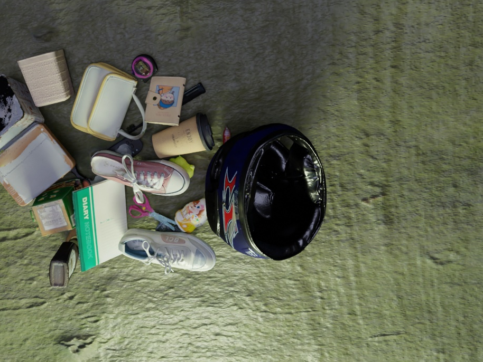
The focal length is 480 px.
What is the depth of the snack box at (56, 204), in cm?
116.8
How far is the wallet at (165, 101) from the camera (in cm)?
111.8
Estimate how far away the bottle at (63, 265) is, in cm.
114.5
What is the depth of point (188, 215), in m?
1.16
